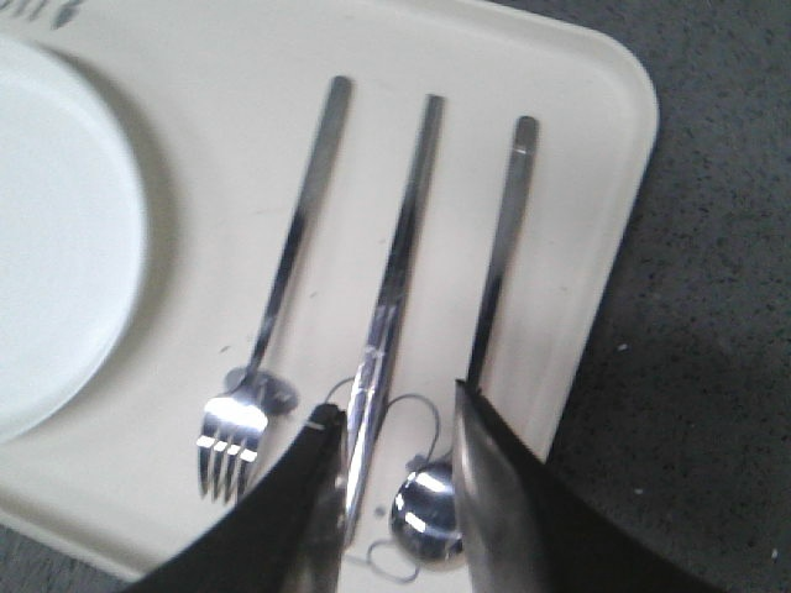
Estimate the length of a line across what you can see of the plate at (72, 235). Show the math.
Physical size ≈ 12.9 cm
Opposite edges: (72, 71), (72, 395)
Size in the image = 395 − 71 = 324 px
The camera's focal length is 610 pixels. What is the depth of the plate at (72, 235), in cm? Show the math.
Distance from the camera = focal length × physical size ÷ size in the image = 610 × 12.9 ÷ 324 = 24.3 cm
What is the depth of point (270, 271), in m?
0.252
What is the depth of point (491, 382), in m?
0.239
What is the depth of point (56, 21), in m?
0.268
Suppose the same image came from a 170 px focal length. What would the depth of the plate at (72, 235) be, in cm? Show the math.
Distance from the camera = focal length × physical size ÷ size in the image = 170 × 12.9 ÷ 324 = 6.8 cm
